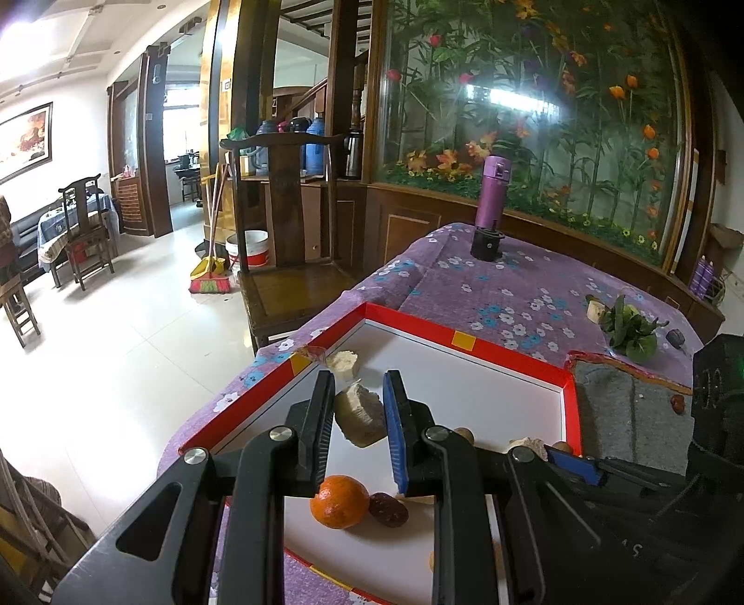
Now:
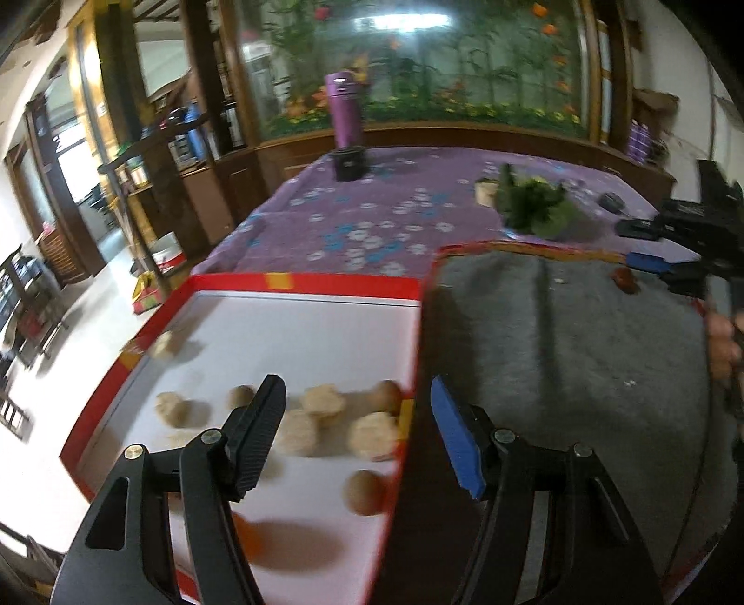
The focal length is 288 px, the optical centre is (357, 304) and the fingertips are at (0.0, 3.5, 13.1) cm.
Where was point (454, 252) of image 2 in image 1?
[580, 358]
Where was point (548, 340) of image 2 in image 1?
[633, 436]
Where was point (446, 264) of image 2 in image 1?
[576, 365]
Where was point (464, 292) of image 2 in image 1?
[591, 390]
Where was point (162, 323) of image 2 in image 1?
[332, 338]
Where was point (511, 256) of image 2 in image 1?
[616, 371]
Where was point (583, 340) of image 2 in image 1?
[651, 441]
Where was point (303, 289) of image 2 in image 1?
[481, 355]
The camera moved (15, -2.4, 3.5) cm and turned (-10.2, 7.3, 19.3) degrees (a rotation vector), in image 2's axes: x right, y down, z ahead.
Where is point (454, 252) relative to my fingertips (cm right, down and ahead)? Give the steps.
Match in image 1: (580, 358)
Lens distortion: too large to triangulate
Depth by eye: about 28.5 cm
Right of the camera: about 10.2 cm
Down from the camera: about -5.4 cm
From the fingertips = (right, down, depth) - fingertips = (10.2, -5.4, 28.5) - (0.0, 3.5, 13.1) = (10.2, -8.9, 15.4) cm
Between the fingers? no
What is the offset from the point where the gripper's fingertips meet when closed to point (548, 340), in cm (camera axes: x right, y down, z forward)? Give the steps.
Match in image 1: (633, 436)
Lens distortion: too large to triangulate
Depth by eye: about 19.0 cm
Right of the camera: about 15.1 cm
Down from the camera: about 2.9 cm
From the fingertips = (right, down, depth) - fingertips = (15.1, 2.9, 19.0) - (0.0, 3.5, 13.1) = (15.1, -0.6, 5.9) cm
Between the fingers? no
